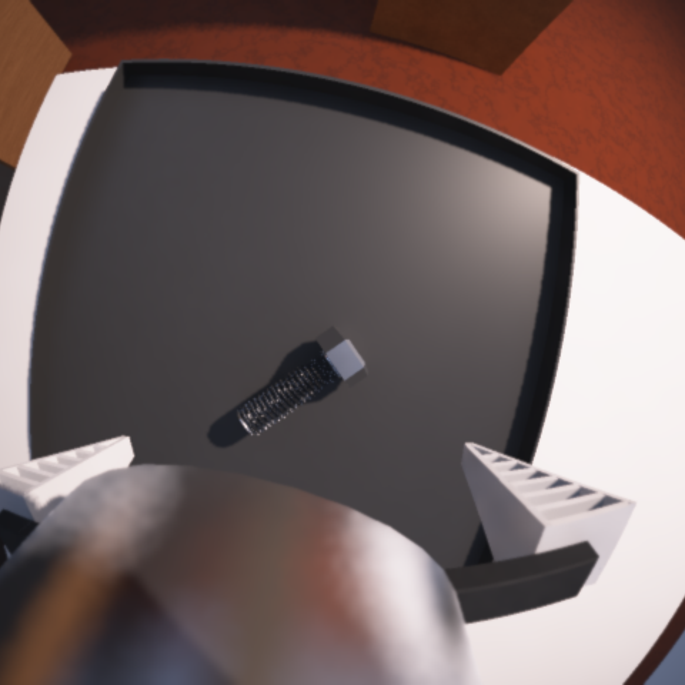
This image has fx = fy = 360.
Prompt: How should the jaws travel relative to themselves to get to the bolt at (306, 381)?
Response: 0.000 m right, 0.001 m up, 0.063 m forward

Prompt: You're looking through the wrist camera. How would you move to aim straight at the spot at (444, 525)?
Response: 0.078 m right, 0.099 m down

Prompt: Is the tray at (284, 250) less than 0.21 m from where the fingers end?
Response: Yes

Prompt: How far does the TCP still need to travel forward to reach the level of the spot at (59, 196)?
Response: 0.083 m

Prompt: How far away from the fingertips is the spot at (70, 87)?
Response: 0.269 m

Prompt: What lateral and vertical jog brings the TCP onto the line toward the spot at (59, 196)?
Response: 0.153 m left, 0.105 m up

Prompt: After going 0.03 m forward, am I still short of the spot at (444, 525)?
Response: Yes

